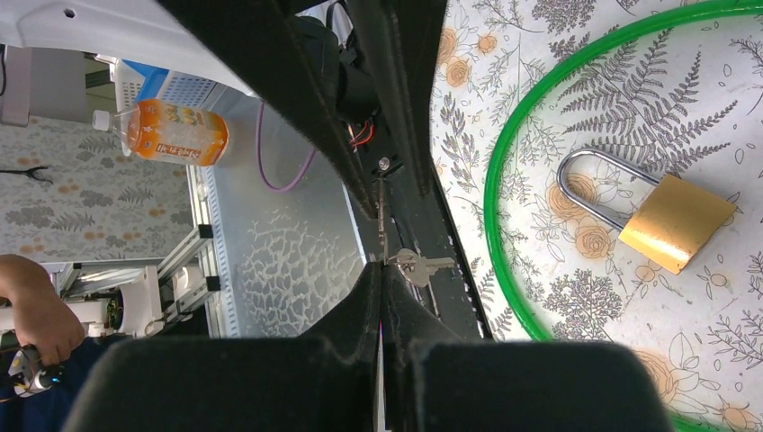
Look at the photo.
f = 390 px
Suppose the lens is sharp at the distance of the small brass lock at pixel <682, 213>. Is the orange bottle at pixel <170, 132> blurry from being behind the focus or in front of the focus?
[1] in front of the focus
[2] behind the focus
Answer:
[2] behind the focus
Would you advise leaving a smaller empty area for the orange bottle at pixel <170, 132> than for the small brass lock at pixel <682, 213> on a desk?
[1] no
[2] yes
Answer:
[1] no
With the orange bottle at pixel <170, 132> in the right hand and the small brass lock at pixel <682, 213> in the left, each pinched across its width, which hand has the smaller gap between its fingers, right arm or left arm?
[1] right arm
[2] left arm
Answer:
[2] left arm
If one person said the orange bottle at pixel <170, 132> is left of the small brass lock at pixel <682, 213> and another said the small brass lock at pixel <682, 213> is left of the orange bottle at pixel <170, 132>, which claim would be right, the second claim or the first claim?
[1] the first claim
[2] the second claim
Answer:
[1] the first claim
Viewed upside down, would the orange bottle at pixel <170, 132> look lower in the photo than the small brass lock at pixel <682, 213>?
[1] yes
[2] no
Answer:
[1] yes
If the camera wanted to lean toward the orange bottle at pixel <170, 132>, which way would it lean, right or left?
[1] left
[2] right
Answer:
[1] left
